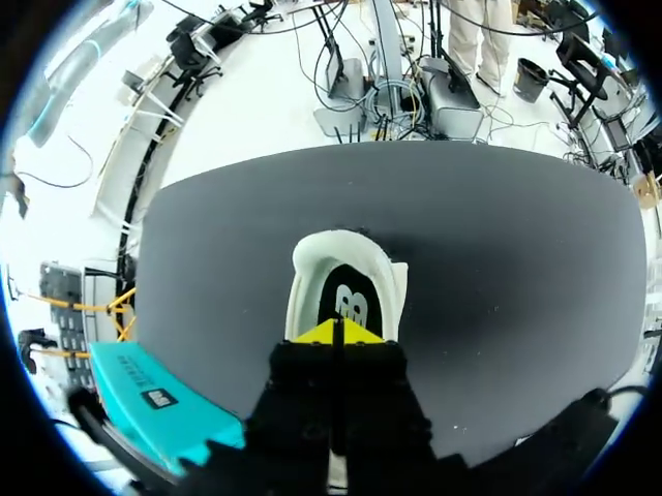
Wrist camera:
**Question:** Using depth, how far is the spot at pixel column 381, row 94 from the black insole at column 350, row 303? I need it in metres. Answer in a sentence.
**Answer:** Between the spot at pixel column 381, row 94 and the black insole at column 350, row 303, the distance is 1.038m.

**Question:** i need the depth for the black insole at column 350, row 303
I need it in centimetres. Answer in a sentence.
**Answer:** The z-distance from the camera to the black insole at column 350, row 303 is 16.7cm.

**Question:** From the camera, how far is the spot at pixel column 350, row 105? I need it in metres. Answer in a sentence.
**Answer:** Looking through the camera, the spot at pixel column 350, row 105 is about 0.800m away.

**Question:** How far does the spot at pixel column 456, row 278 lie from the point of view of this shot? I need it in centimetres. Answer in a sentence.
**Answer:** The spot at pixel column 456, row 278 is at a depth of 19.7cm.

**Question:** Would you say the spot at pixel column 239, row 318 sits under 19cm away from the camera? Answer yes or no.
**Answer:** No

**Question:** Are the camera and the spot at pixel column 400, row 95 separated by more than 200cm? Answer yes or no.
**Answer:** No

